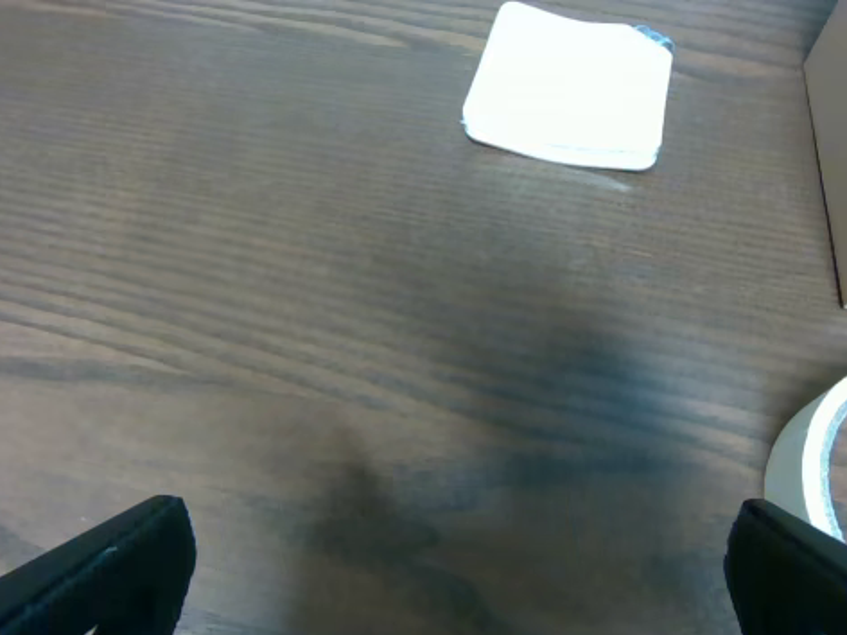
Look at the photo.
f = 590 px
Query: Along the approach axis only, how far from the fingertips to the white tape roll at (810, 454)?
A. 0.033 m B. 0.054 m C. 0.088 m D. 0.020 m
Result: B
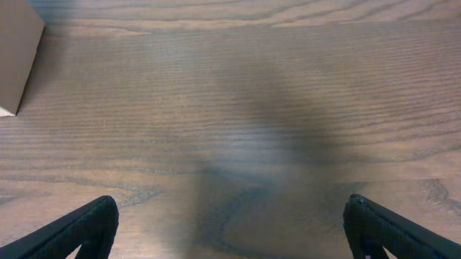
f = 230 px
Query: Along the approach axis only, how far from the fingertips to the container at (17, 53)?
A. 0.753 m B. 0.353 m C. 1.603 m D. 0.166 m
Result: D
